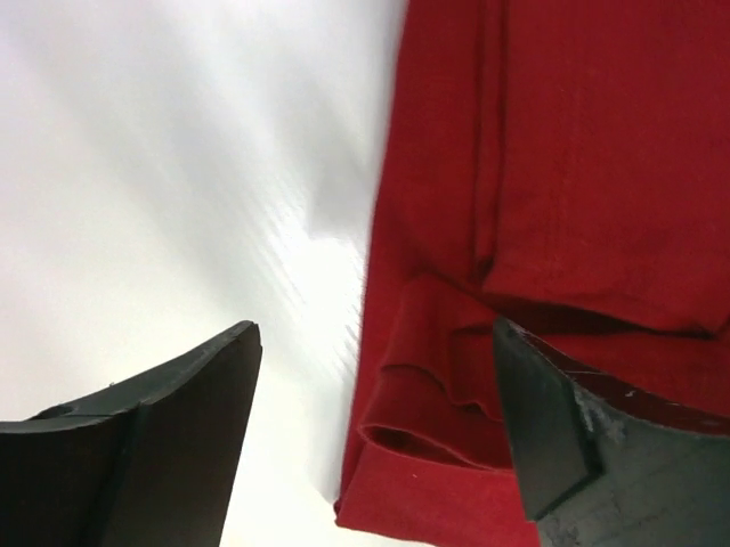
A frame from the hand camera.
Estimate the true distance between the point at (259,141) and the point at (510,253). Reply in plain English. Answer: 10 centimetres or so.
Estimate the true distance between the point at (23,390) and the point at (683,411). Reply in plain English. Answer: 29 centimetres or so.
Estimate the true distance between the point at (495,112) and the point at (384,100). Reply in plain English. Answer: 4 centimetres or so.
